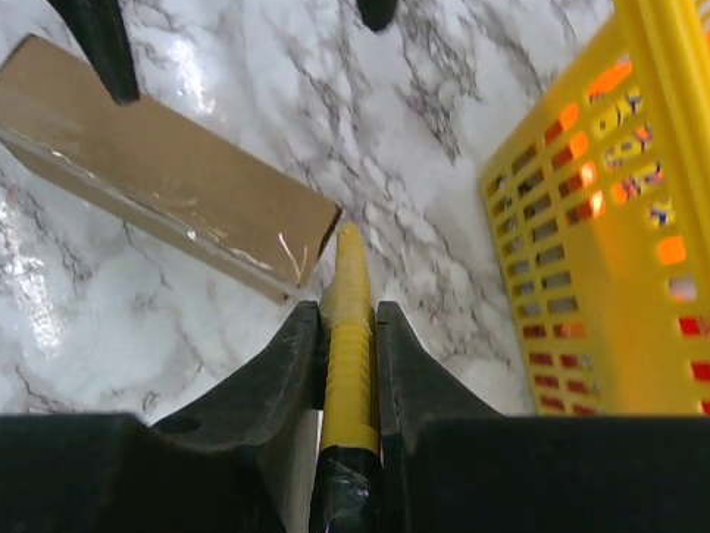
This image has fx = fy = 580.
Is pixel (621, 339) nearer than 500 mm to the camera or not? Yes
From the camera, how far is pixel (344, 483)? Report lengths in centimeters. 8.6 cm
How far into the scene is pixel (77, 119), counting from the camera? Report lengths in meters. 0.283 m
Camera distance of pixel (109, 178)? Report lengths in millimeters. 281 mm
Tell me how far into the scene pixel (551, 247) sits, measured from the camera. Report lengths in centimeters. 32.3 cm
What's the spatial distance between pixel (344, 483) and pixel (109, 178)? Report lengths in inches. 9.4 in
